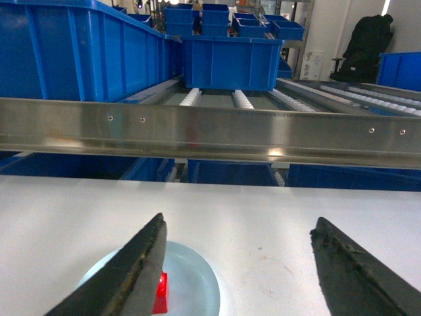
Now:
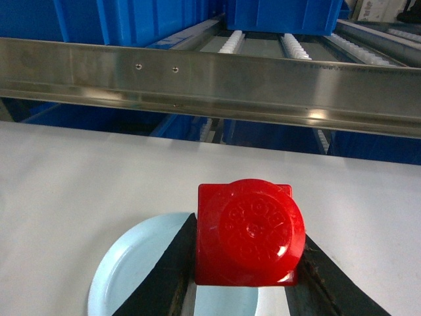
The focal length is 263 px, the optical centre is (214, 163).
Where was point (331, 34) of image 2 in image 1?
[273, 90]
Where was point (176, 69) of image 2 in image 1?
[143, 119]
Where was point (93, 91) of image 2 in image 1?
[69, 140]
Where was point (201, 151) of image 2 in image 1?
[167, 190]
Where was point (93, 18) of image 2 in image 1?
[72, 80]
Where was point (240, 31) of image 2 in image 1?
[197, 89]
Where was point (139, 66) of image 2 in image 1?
[111, 118]
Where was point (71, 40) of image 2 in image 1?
[50, 97]
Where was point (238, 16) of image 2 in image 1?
[195, 77]
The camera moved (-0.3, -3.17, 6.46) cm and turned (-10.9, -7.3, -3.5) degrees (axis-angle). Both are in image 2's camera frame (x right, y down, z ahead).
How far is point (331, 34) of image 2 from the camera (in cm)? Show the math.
Same point in image 1: (273, 90)
Lens distortion: small
With the camera's turn undone = (273, 90) rotated by (10.9, 7.3, 3.5) degrees = (322, 33)
Parallax in x = 322 - 331 = -9 px, too small to triangulate
Depth ≈ 80.2 cm
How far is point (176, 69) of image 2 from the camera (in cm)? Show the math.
Same point in image 1: (143, 119)
Lens distortion: small
With the camera's turn undone = (143, 119) rotated by (10.9, 7.3, 3.5) degrees = (180, 64)
Parallax in y = 64 - 69 = -5 px, too small to triangulate
Depth ≈ 39.3 cm
